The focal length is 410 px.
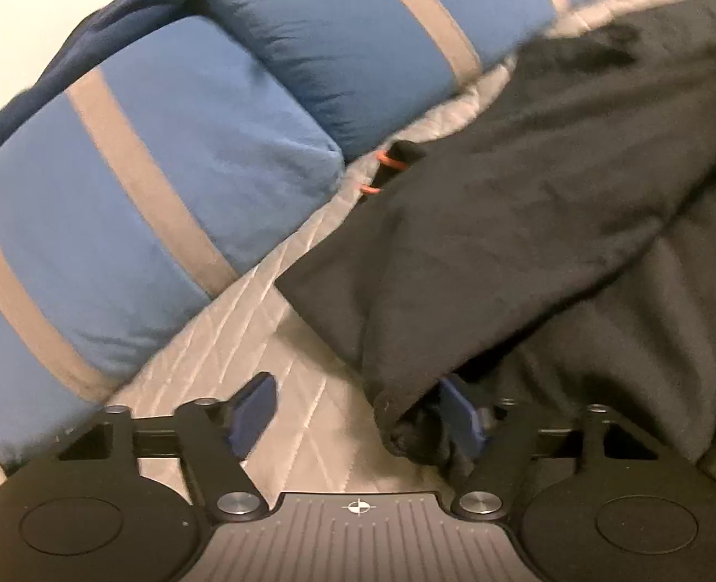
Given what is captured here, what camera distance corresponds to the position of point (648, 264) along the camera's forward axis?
16.0 centimetres

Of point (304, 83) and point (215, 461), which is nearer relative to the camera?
point (215, 461)

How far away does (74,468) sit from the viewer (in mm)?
60

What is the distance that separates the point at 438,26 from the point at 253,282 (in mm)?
363

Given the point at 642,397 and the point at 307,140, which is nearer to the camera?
the point at 642,397

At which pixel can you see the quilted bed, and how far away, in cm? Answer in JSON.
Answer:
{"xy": [252, 318], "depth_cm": 36.9}

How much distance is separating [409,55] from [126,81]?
1.048 ft

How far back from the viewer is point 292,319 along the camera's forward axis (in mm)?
327

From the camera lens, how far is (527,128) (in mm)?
268

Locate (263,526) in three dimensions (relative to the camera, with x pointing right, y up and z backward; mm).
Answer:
(-15, -37, -56)

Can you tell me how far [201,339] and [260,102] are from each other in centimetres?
25.4

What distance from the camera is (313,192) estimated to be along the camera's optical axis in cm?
42.3

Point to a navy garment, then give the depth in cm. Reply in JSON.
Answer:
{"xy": [104, 42], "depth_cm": 35.4}

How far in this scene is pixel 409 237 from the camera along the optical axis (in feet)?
0.758

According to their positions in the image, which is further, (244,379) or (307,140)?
(307,140)

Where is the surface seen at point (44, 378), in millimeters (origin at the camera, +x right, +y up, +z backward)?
(-343, -96, -345)

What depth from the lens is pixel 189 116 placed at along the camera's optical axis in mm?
370

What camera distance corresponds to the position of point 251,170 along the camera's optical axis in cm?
39.3

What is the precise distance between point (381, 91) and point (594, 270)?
0.341m
